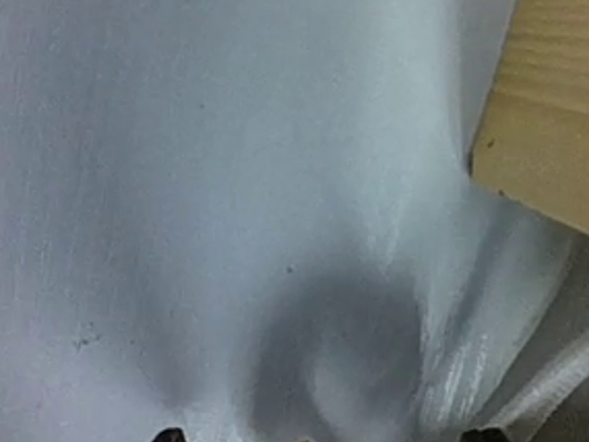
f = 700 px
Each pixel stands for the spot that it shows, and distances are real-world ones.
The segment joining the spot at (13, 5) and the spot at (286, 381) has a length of 0.070 m.
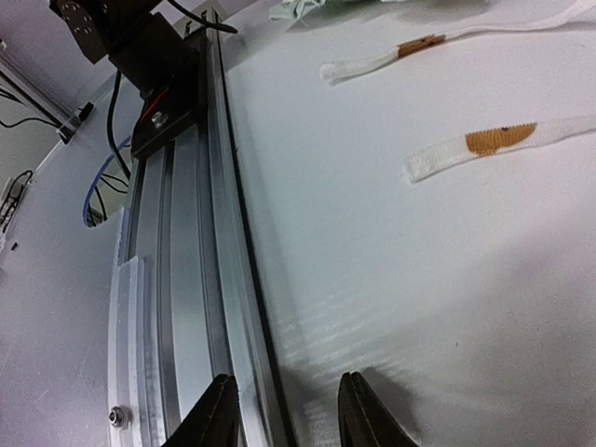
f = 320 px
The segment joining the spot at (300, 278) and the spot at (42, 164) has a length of 0.637 m.
